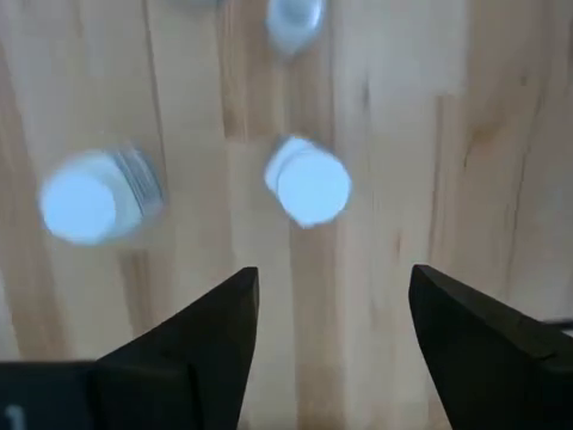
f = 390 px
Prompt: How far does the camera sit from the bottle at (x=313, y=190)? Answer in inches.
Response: 8.2 inches.

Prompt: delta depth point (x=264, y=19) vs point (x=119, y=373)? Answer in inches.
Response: 8.8 inches.

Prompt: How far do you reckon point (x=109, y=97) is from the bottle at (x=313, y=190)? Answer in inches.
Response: 6.5 inches.

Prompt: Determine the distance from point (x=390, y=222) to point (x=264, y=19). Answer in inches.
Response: 6.9 inches.

